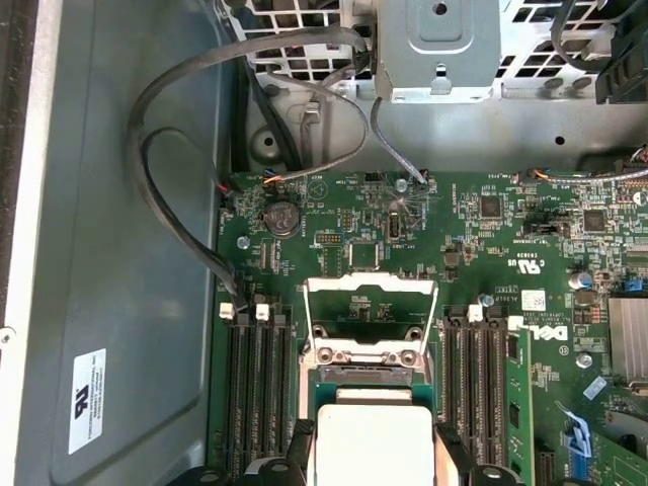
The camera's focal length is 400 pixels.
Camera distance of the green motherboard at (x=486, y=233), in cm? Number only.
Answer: 23.3
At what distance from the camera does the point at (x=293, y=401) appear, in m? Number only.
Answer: 0.229
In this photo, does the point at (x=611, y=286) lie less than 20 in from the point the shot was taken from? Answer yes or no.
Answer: yes
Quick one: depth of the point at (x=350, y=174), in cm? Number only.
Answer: 24.4
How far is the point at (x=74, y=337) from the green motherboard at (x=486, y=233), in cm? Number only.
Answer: 20.7
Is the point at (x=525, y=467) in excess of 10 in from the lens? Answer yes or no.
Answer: no
